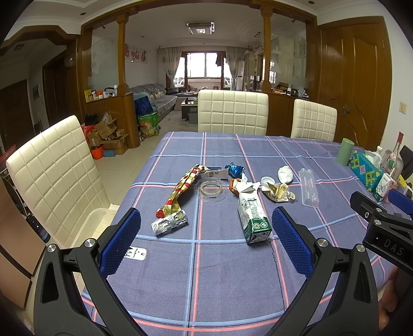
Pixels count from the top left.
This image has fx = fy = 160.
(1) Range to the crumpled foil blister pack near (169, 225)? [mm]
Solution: ~288 millimeters
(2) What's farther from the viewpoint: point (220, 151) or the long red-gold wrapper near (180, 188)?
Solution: Point (220, 151)
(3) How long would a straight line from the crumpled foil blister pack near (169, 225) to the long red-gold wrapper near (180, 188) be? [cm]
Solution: ~9.1 centimeters
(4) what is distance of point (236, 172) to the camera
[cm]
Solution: ~42.9 centimeters
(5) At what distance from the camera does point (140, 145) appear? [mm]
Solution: ~2471 millimeters
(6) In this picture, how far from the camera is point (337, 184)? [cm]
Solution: ~41.2 centimeters
